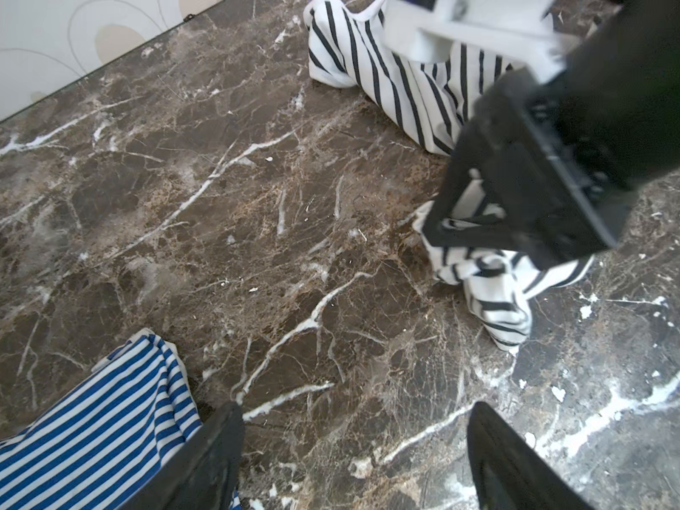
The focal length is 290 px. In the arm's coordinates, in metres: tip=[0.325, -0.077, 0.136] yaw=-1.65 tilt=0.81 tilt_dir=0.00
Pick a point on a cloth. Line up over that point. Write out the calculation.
Cloth: at (88, 454)
Where the gripper would land: (369, 384)
Offset right in the picture ≈ -0.188 m
Offset up in the picture ≈ -0.040 m
Picture right, in the arm's axes = (cos(yaw), sin(yaw)) = (cos(-1.65), sin(-1.65)) = (-0.079, -0.997)
Picture up, in the arm's axes = (-sin(yaw), cos(yaw)) = (0.997, -0.079)
Move = offset right × picture right + offset up × picture up = -0.188 × (-0.079, -0.997) + (-0.040) × (0.997, -0.079) = (-0.025, 0.191) m
Goal = tip + move = (0.325, -0.077) + (-0.025, 0.191) = (0.300, 0.114) m
Length of the move = √((-0.025)² + 0.191²) = 0.193 m
Already lined up (within 0.02 m)? 0.193 ≥ 0.02, so no
